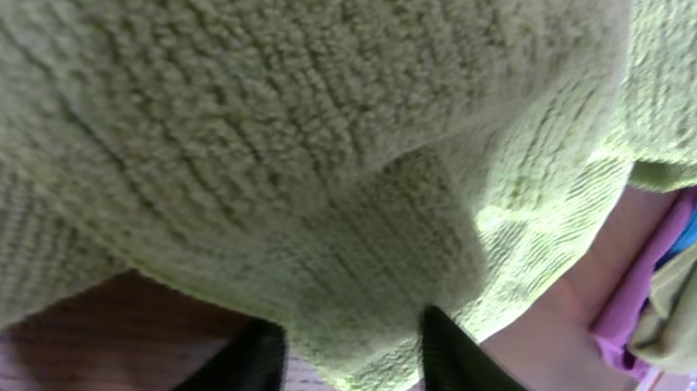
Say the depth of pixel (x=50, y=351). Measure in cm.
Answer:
6.8 cm.
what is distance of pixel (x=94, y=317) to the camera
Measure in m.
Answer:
0.070 m.
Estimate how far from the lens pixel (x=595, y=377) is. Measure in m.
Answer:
0.443 m.
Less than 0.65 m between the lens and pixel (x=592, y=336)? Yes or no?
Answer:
Yes.
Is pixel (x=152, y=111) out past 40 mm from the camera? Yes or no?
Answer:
Yes.
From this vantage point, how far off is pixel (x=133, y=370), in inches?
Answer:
3.1 in.
